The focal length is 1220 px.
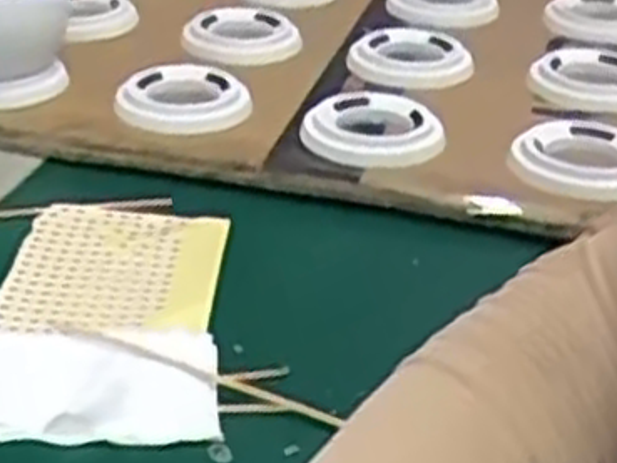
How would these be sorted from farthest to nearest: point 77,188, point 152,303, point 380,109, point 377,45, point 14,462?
point 377,45, point 380,109, point 77,188, point 152,303, point 14,462

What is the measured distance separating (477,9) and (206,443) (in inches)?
19.73

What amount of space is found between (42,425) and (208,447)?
6.0 centimetres

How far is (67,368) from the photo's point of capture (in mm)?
457

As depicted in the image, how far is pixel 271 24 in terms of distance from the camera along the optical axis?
0.763 m

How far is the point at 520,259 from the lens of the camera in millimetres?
632

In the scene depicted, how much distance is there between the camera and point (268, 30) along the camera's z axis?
2.512ft

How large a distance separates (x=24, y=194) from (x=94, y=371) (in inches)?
6.68

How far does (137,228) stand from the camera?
1.872ft

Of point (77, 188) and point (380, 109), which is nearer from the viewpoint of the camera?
point (77, 188)

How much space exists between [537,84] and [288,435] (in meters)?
0.341

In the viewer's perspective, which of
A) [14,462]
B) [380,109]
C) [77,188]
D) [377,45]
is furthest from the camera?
[377,45]

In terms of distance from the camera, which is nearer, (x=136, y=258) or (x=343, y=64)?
(x=136, y=258)

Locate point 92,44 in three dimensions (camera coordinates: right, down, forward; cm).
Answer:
(-13.4, -11.6, 75.5)

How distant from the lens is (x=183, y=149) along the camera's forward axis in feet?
2.066

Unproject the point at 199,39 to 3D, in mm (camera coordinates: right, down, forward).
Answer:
(-67, -119, 756)

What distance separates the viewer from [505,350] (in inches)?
14.08

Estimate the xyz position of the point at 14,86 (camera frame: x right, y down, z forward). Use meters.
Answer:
(-0.163, -0.080, 0.669)

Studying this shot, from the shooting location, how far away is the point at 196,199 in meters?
0.603

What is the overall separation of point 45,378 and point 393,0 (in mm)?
482

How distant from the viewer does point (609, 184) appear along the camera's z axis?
1.972 feet

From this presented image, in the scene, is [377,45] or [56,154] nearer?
[56,154]

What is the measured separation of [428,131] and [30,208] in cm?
20.7
